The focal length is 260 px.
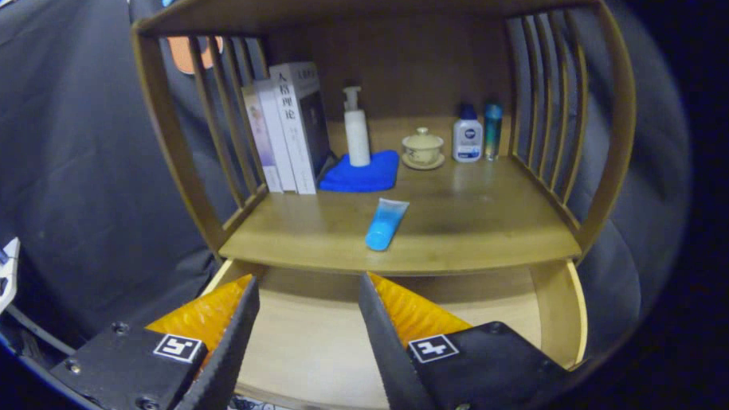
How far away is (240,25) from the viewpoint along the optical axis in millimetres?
282

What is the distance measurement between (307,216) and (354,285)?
6.06 inches

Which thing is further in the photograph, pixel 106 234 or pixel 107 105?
pixel 106 234

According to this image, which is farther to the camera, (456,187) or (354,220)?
(456,187)

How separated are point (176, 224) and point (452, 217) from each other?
1.16m

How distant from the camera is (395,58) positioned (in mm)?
432

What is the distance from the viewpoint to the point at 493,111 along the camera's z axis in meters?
0.45

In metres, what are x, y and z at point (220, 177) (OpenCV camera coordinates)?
(-0.680, -0.138, 1.076)

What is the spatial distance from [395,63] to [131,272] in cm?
132.1

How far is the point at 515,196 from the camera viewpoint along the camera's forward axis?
1.275 feet

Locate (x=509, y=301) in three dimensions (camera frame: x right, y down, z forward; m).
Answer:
(0.239, 0.179, 0.329)

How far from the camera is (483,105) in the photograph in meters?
0.47

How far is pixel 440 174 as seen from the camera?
19.21 inches

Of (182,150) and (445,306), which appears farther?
(445,306)

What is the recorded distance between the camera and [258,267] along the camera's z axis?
403 mm

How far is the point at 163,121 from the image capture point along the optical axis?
0.22 m

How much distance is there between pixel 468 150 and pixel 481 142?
1.52 inches
